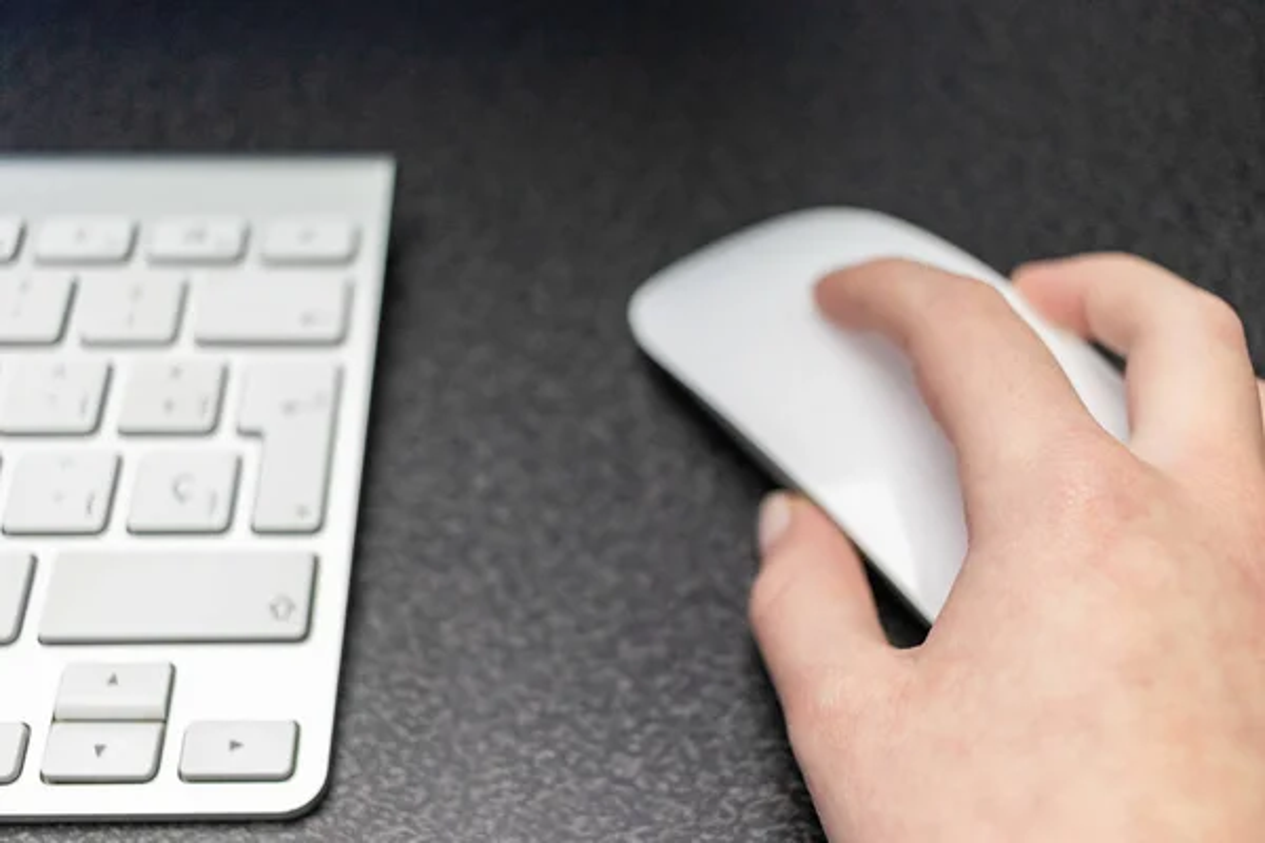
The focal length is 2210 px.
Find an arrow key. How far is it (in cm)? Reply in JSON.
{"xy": [239, 751], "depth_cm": 33.3}
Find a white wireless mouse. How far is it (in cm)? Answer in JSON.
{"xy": [835, 382], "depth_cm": 37.0}
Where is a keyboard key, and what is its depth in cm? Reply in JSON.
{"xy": [178, 597], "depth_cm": 34.7}
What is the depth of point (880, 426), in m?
0.363
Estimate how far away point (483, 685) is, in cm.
35.5
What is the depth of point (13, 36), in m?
0.446
